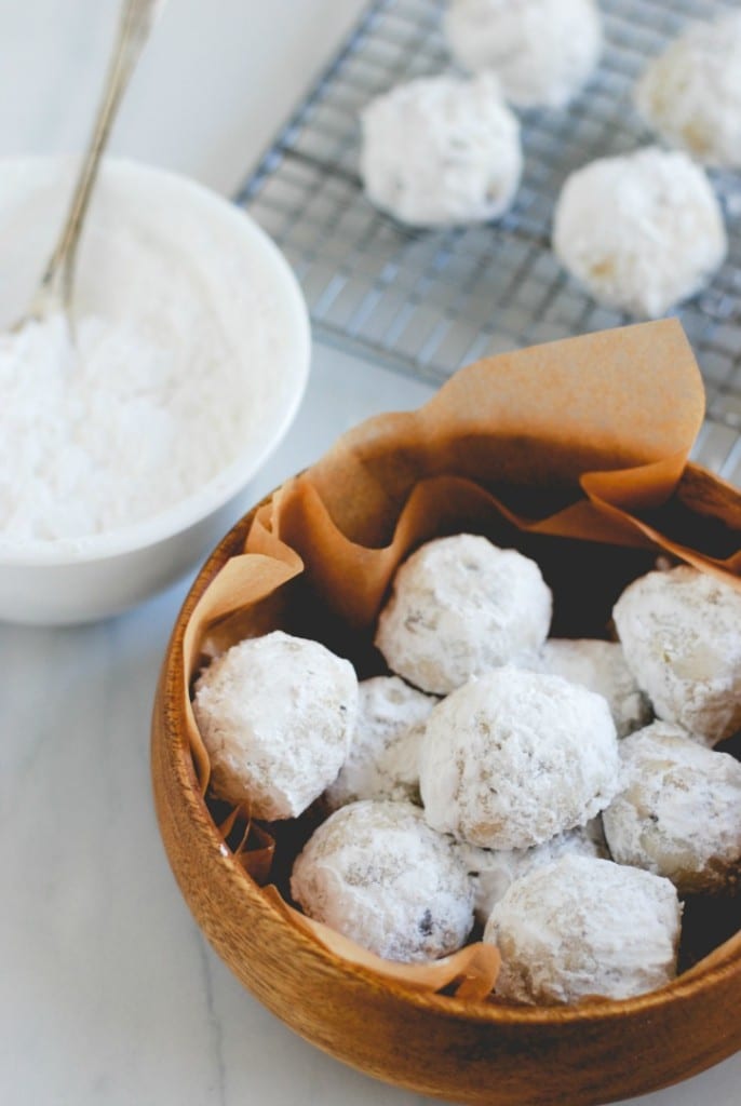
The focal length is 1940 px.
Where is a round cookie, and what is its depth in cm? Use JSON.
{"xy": [585, 931], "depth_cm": 31.9}
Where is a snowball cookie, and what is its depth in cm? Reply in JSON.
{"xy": [516, 758], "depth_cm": 33.0}
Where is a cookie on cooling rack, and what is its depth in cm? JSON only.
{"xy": [640, 229], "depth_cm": 46.2}
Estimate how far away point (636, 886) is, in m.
0.326
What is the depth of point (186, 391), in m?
0.425
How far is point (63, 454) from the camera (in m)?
0.402
